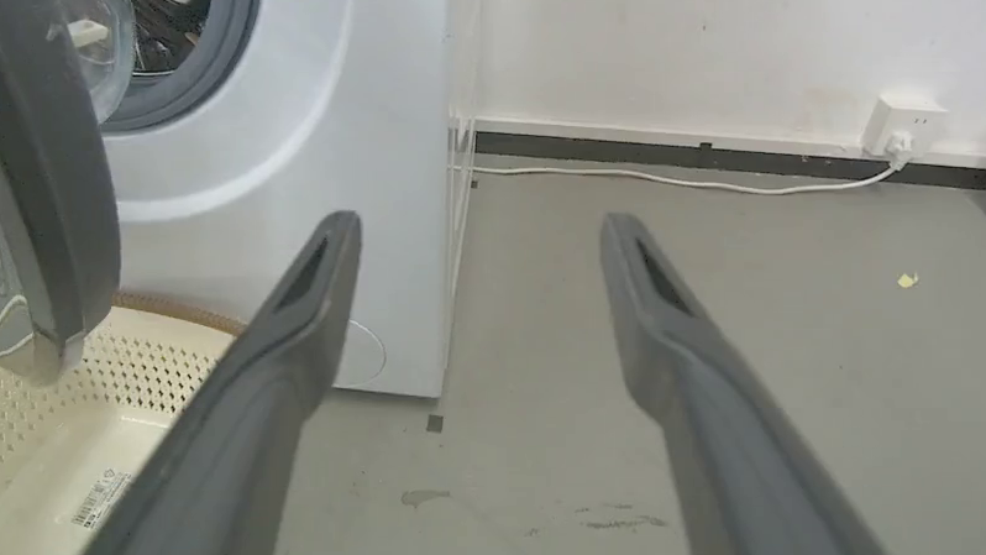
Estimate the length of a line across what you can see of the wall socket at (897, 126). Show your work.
Actual span: about 11.3 cm
Edge pixels: (868, 122), (940, 132)
Apparent span = sqrt((940 - 868)^2 + (132 - 122)^2) = 73 px
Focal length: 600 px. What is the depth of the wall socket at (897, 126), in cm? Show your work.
Distance = focal length * actual span / apparent span = 600 * 11.3 / 73 = 92.9 cm
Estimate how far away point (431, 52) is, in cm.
41.2
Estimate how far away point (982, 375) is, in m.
0.71
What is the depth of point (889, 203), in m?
1.00
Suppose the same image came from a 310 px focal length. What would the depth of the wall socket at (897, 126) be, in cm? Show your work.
Distance = focal length * actual span / apparent span = 310 * 11.3 / 73 = 48.0 cm
